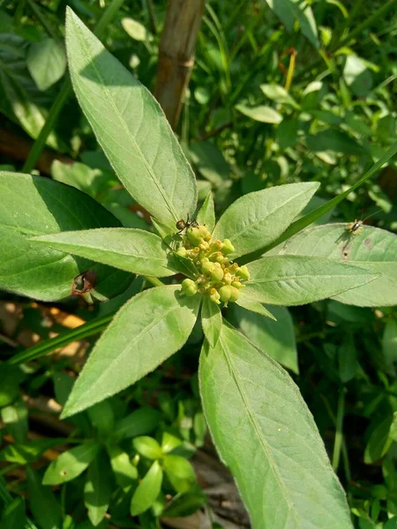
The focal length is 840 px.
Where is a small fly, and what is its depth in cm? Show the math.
Position in the image: (358, 224)
Edge pixels: (349, 231), (380, 210)
Size in pixels = sqrt((380 - 349)^2 + (231 - 210)^2) = 37 px
Real size: about 1.0 cm
Depth = focal length * real size / size in pixels = 840 * 1.0 / 37 = 22.7 cm
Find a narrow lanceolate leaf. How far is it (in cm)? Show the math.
Position in the image: (130, 127)
Edge pixels: (68, 9), (183, 217)
Size in pixels = sqrt((183 - 68)^2 + (217 - 9)^2) = 238 px
Real size: about 5.8 cm
Depth = focal length * real size / size in pixels = 840 * 5.8 / 238 = 20.5 cm
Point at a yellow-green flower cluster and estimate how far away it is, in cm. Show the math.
Position in the image: (212, 267)
Edge pixels: (189, 227), (232, 301)
Size in pixels = sqrt((232 - 189)^2 + (301 - 227)^2) = 86 px
Real size: about 2.0 cm
Depth = focal length * real size / size in pixels = 840 * 2.0 / 86 = 19.5 cm
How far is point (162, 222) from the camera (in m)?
0.204
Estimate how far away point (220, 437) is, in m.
0.179
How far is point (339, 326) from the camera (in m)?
0.290
